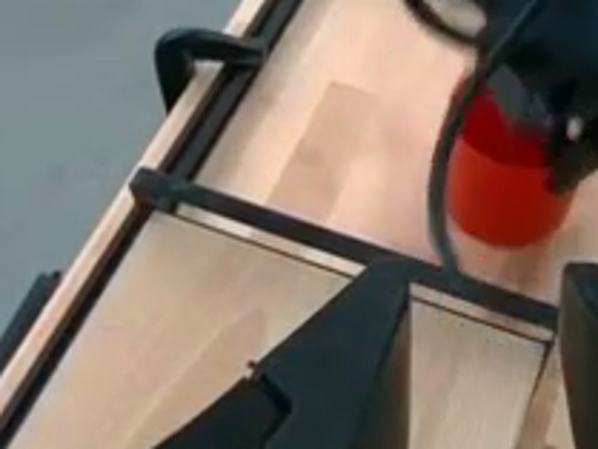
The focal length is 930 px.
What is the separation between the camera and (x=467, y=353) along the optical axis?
16.39 inches

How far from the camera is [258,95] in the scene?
0.695 meters

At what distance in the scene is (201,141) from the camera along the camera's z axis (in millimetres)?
662

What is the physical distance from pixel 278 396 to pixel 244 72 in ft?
2.074

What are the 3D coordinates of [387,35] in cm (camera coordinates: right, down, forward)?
(7.1, -15.0, 72.3)

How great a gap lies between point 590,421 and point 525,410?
32.3cm

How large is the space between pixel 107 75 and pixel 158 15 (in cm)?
17.7

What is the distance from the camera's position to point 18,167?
5.554ft

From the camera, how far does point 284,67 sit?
2.331ft

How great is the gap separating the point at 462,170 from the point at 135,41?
1408 millimetres

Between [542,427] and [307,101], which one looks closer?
[542,427]

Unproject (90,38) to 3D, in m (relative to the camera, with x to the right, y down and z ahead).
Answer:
(-0.405, -0.369, 1.851)

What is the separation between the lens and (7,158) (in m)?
1.707

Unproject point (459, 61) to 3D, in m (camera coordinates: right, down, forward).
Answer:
(0.126, -0.128, 0.709)

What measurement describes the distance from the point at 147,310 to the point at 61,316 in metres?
0.176

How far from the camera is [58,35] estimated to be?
73.25 inches

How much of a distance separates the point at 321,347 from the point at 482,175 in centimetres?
45.3

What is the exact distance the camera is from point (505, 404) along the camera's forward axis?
402 mm

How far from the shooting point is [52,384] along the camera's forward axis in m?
0.424
